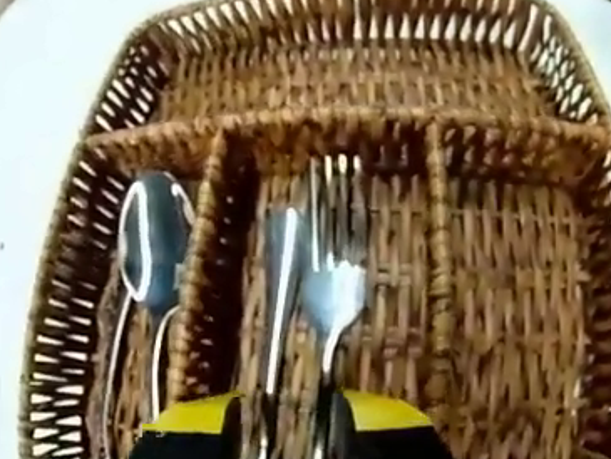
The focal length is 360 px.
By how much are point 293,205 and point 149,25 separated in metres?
0.147

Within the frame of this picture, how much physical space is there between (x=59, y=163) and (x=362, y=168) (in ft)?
0.739

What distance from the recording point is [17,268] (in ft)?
0.647

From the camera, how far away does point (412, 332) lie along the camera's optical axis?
13.5cm

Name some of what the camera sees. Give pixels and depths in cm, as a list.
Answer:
- forks (323, 285): 14.5 cm

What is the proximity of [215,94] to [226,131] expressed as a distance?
81 millimetres

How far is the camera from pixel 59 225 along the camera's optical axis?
5.48 inches

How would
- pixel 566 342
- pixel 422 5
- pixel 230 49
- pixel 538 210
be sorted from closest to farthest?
pixel 566 342, pixel 538 210, pixel 422 5, pixel 230 49

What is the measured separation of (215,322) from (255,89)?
0.136 metres

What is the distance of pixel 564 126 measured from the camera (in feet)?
0.358

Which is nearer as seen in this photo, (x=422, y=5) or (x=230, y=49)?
(x=422, y=5)

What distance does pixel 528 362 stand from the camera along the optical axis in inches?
4.77

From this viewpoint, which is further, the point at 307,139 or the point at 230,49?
the point at 230,49

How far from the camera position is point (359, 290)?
14.1 cm

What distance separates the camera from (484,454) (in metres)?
0.111

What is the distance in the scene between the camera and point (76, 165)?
0.148 m

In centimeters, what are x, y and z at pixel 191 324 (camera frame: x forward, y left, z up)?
(11.4, 3.9, -3.2)

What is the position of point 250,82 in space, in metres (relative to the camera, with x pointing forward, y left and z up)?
(0.200, 0.032, 0.089)
